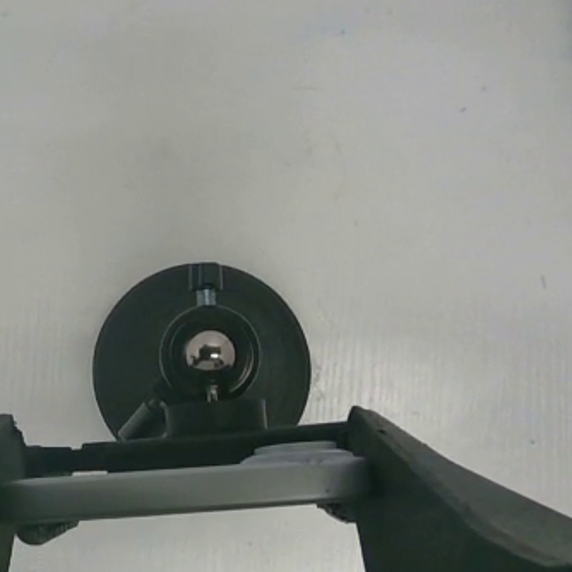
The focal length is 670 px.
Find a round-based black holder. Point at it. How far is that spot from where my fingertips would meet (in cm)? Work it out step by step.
Where the fingertips would meet: pixel (185, 429), depth ≈ 14.9 cm
Round-based black holder: pixel (139, 370), depth ≈ 34.1 cm
Ahead = object depth − fingertip depth = 34.1 − 14.9 = 19.2 cm
Right of the fingertips ≈ -2.5 cm
Down from the fingertips ≈ -0.7 cm
Straight-line distance = √(ahead² + right² + down²) = √(19.2² + (-2.5)² + (-0.7)²) = 19.4 cm
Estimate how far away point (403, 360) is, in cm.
35.0
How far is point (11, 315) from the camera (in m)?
0.358
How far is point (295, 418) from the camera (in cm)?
33.9
